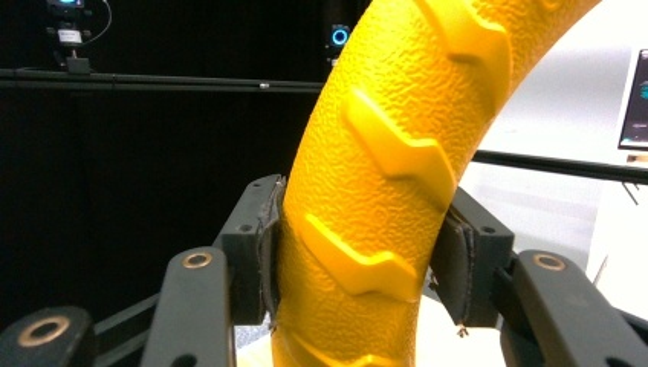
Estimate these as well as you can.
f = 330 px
The depth of the spot at pixel (306, 71) is 1320 millimetres.
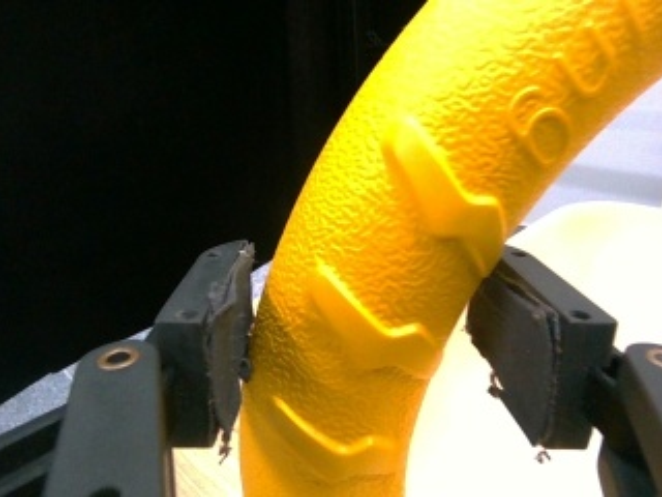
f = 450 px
The depth of the yellow foam tube at (420, 239) is 77 millimetres.
